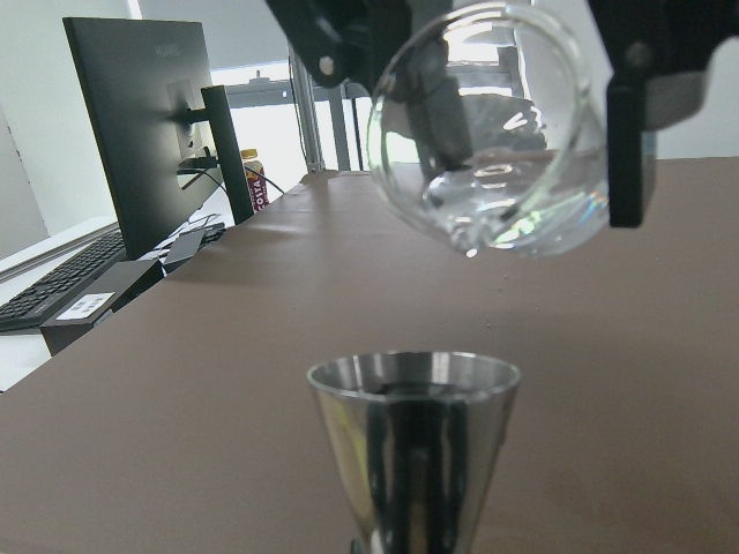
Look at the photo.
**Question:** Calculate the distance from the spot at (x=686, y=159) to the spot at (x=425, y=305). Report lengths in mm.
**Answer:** Around 719 millimetres

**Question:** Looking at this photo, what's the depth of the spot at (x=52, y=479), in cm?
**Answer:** Around 41.6 centimetres

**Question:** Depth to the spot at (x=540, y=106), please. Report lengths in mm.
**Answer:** Around 127 millimetres

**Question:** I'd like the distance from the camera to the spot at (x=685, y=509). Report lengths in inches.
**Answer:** Around 13.0 inches

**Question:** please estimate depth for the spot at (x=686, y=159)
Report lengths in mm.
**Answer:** Around 1015 millimetres

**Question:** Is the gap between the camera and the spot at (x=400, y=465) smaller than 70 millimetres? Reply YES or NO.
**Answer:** NO

